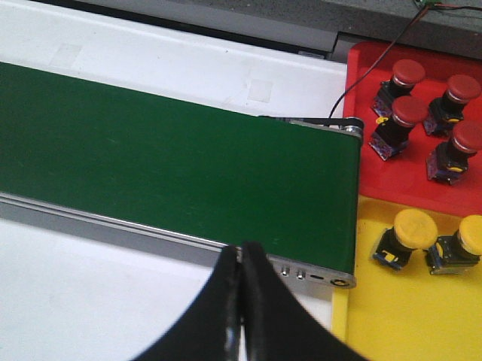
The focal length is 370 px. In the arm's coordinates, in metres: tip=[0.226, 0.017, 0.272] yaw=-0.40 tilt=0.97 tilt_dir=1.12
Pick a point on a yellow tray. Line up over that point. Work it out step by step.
Yellow tray: at (407, 317)
Spot straight below the gripper: below the picture
Error right in the picture: about 0.170 m
Error up in the picture: about 0.049 m
Picture right, in the arm's axes = (cos(yaw), sin(yaw)) = (cos(-0.40), sin(-0.40)) = (0.921, -0.389)
Picture up, in the arm's axes = (-sin(yaw), cos(yaw)) = (0.389, 0.921)
Move = error right * picture right + error up * picture up = 0.170 * (0.921, -0.389) + 0.049 * (0.389, 0.921) = (0.176, -0.021) m
Target = tip + move = (0.226, 0.017) + (0.176, -0.021) = (0.402, -0.004) m
Length of the move = sqrt(0.176^2 + (-0.021)^2) = 0.177 m
Lined up to begin with (within 0.02 m)? 0.177 >= 0.02, so no
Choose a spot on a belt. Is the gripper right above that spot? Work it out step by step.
Belt: at (189, 166)
Spot straight below the gripper: below the picture
Error right in the picture: about -0.042 m
Error up in the picture: about 0.170 m
Picture right, in the arm's axes = (cos(yaw), sin(yaw)) = (cos(-0.40), sin(-0.40)) = (0.921, -0.389)
Picture up, in the arm's axes = (-sin(yaw), cos(yaw)) = (0.389, 0.921)
Move = error right * picture right + error up * picture up = -0.042 * (0.921, -0.389) + 0.170 * (0.389, 0.921) = (0.027, 0.173) m
Target = tip + move = (0.226, 0.017) + (0.027, 0.173) = (0.253, 0.190) m
Length of the move = sqrt(0.027^2 + 0.173^2) = 0.175 m
Lined up (within 0.02 m)? 0.175 >= 0.02, so no
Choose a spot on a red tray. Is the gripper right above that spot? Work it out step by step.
Red tray: at (422, 192)
Spot straight below the gripper: below the picture
Error right in the picture: about 0.224 m
Error up in the picture: about 0.187 m
Picture right, in the arm's axes = (cos(yaw), sin(yaw)) = (cos(-0.40), sin(-0.40)) = (0.921, -0.389)
Picture up, in the arm's axes = (-sin(yaw), cos(yaw)) = (0.389, 0.921)
Move = error right * picture right + error up * picture up = 0.224 * (0.921, -0.389) + 0.187 * (0.389, 0.921) = (0.279, 0.085) m
Target = tip + move = (0.226, 0.017) + (0.279, 0.085) = (0.505, 0.102) m
Length of the move = sqrt(0.279^2 + 0.085^2) = 0.292 m
Lined up (within 0.02 m)? 0.292 >= 0.02, so no
